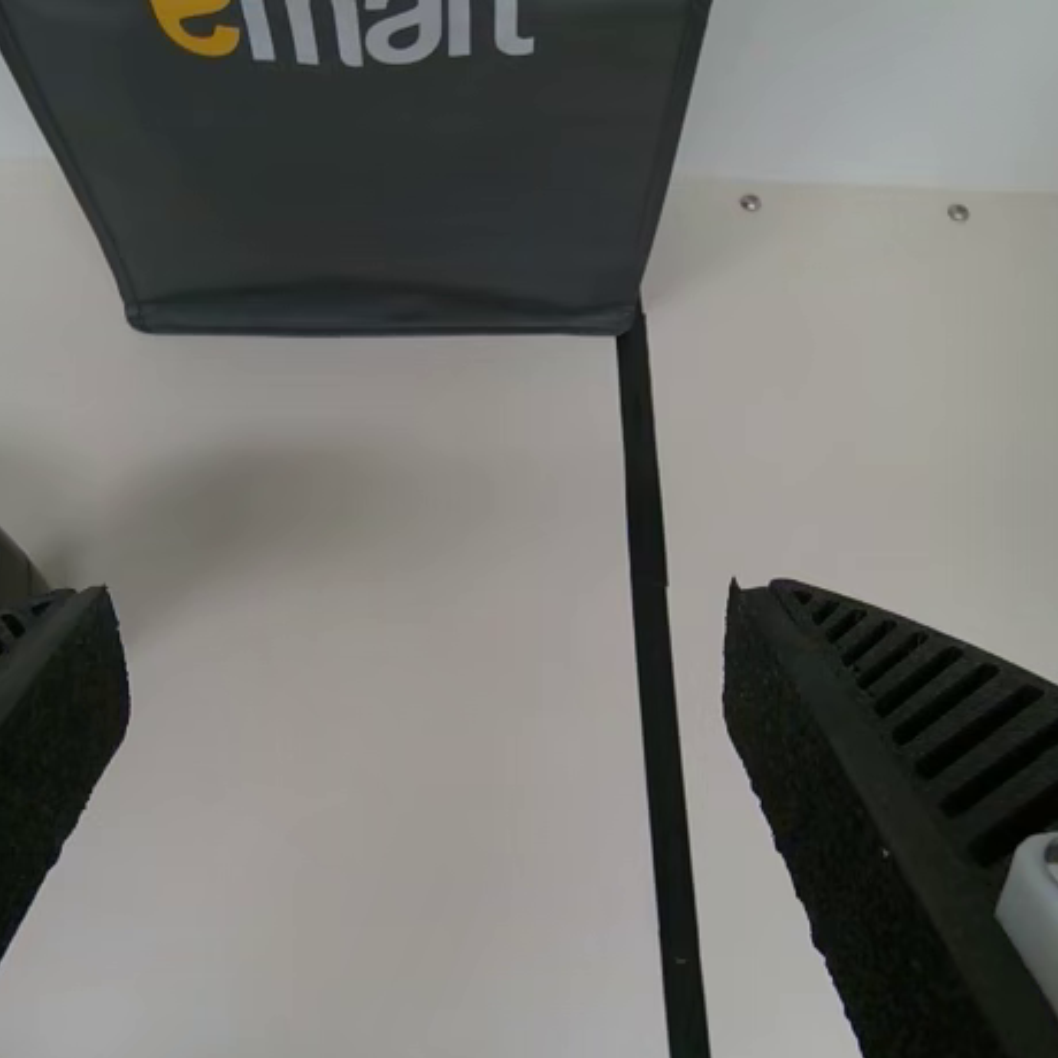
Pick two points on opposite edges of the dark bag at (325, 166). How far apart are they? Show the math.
Real size ≈ 28.9 cm
Endpoints: (63, 166), (670, 166)
Size in pixels = 670 − 63 = 607 px
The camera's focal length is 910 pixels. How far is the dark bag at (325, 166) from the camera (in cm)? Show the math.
Depth = focal length × real size / size in pixels = 910 × 28.9 / 607 = 43.3 cm
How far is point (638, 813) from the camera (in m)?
0.421
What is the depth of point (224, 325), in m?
0.517
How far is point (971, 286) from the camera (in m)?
0.567
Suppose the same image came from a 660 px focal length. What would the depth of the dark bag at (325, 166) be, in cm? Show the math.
Depth = focal length × real size / size in pixels = 660 × 28.9 / 607 = 31.4 cm
